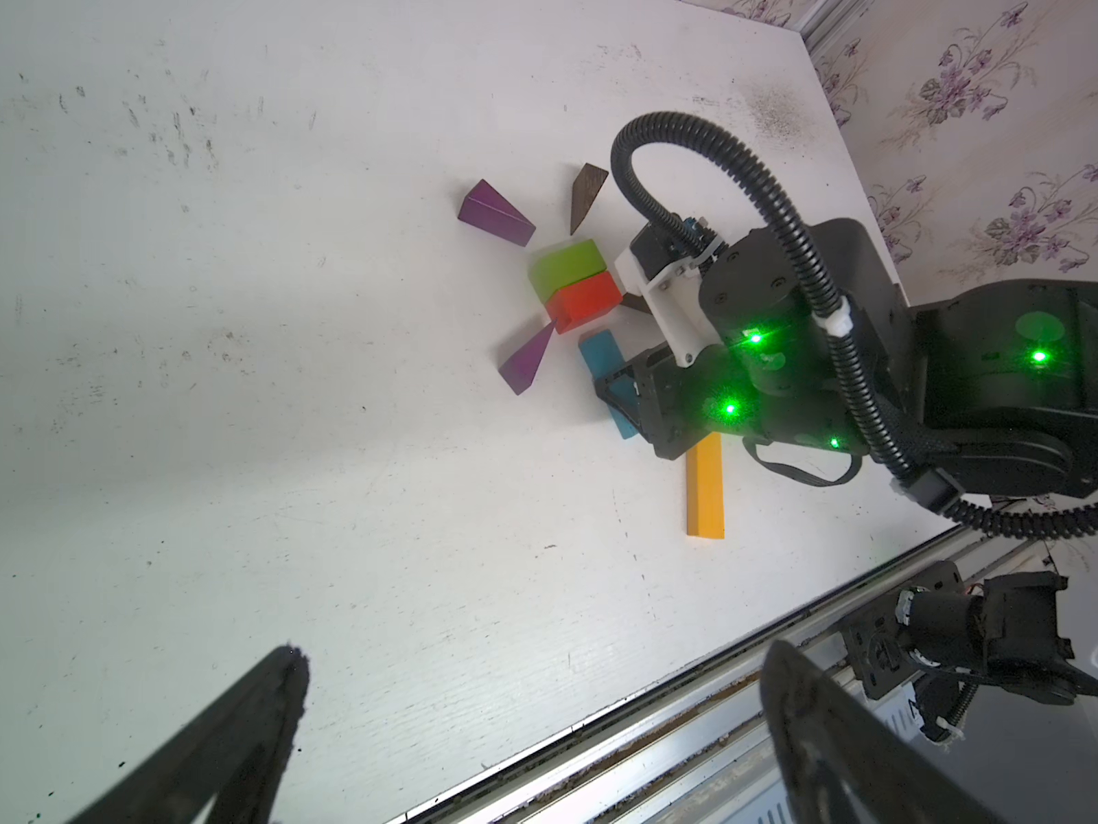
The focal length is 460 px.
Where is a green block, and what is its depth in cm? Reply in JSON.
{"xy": [571, 264], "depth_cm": 40.1}
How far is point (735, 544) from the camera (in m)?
0.427
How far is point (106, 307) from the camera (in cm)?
29.0
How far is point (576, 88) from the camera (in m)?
0.501
